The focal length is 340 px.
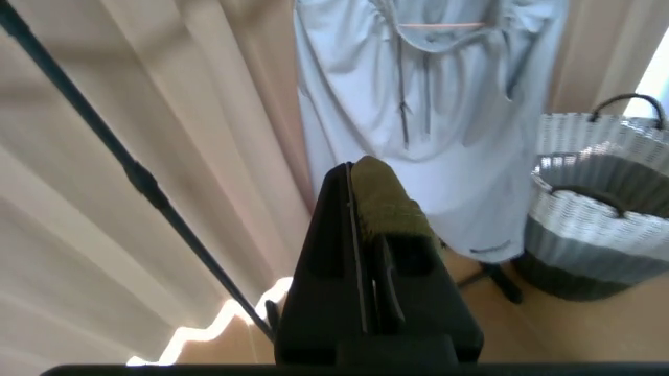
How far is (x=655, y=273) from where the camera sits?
2.750 feet

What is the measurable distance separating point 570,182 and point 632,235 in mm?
391

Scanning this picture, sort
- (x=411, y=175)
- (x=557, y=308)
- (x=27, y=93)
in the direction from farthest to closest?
1. (x=557, y=308)
2. (x=411, y=175)
3. (x=27, y=93)

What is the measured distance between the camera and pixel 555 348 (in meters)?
0.981

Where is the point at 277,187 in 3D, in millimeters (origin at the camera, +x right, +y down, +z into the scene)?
(-143, 0, 915)

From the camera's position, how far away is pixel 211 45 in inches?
24.99

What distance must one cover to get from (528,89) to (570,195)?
39.0cm

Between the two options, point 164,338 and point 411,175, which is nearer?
point 411,175

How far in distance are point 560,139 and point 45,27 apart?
1.242 m

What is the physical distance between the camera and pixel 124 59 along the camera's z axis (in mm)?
576

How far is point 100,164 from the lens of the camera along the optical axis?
2.247 ft

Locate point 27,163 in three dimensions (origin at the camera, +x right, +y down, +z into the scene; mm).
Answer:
(-566, -45, 633)

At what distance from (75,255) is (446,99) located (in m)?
0.895

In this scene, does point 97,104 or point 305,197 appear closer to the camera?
point 97,104

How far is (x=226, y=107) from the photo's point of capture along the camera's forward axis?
0.723 meters

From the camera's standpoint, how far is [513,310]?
3.546 feet

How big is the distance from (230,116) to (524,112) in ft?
1.884

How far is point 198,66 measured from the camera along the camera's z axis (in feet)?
2.116

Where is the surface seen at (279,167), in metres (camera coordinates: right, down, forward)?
(-0.131, -0.051, 0.873)

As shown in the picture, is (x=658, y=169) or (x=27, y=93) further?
(x=658, y=169)

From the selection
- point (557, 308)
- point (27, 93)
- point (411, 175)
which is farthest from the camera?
point (557, 308)

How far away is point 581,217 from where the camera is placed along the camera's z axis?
0.801m

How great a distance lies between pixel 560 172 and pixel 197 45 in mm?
1103
